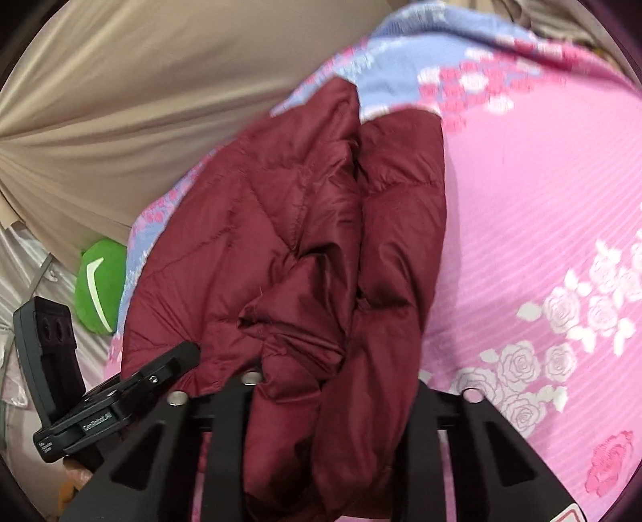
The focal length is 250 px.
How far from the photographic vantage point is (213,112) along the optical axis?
0.436 m

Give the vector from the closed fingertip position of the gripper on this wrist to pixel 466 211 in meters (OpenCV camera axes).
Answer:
(0.100, -0.078, 0.023)

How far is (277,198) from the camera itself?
0.509 ft

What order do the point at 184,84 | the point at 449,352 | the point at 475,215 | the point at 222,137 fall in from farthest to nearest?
1. the point at 222,137
2. the point at 184,84
3. the point at 475,215
4. the point at 449,352

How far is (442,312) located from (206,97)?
22.74 inches

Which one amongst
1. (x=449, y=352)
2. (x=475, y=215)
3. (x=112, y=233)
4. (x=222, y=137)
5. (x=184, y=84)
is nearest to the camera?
(x=449, y=352)

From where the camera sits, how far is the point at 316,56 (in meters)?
0.384

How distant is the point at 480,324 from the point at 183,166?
2.266ft

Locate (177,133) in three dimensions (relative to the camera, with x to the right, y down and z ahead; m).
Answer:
(-0.341, -0.321, 0.445)

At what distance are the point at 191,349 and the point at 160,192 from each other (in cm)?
65.3

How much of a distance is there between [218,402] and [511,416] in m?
0.128

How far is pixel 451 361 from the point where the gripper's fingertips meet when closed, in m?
0.069

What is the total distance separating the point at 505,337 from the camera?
100 mm

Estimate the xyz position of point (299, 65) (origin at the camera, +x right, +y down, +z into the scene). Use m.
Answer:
(-0.052, -0.441, 0.397)

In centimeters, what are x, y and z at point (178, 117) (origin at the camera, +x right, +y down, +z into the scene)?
(-32.5, -34.4, 40.8)

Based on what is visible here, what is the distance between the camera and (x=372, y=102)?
0.292m

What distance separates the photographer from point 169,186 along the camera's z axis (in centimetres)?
57.8

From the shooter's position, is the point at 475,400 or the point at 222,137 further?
the point at 222,137

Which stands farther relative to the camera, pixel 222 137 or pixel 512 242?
pixel 222 137

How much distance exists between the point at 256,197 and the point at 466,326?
15.7 centimetres

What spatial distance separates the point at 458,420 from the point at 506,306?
0.249 ft

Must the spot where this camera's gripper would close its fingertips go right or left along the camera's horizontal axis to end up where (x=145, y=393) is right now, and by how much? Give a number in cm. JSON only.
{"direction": "left", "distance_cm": 9.8}

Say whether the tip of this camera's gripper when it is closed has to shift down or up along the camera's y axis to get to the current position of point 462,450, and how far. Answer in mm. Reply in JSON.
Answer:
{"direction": "down", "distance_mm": 20}

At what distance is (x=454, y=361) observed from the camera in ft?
0.365

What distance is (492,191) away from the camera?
14.4 centimetres

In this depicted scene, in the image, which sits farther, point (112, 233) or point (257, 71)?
point (112, 233)

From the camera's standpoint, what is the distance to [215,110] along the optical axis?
1.425 ft
